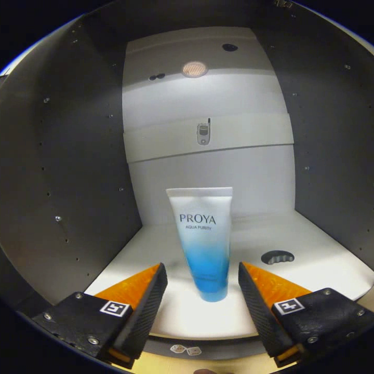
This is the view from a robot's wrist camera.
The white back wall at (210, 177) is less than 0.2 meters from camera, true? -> no
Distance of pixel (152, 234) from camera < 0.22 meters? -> no
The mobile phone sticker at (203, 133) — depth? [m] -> about 0.305 meters
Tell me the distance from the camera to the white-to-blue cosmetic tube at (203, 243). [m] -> about 0.110 meters
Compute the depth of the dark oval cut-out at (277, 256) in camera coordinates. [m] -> about 0.173 meters
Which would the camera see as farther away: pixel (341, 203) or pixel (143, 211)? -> pixel (143, 211)
